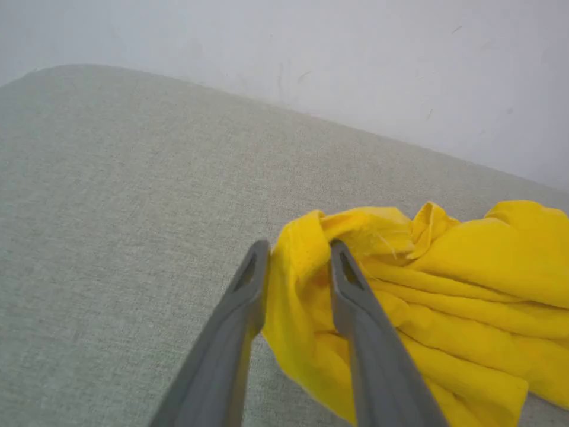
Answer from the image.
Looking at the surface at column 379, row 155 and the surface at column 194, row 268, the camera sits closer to the surface at column 194, row 268.
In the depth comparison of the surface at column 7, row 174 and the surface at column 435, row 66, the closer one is the surface at column 7, row 174.
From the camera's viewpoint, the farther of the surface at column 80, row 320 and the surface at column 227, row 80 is the surface at column 227, row 80.
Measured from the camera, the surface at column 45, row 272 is 169 millimetres away.
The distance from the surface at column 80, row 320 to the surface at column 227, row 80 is 460 millimetres.
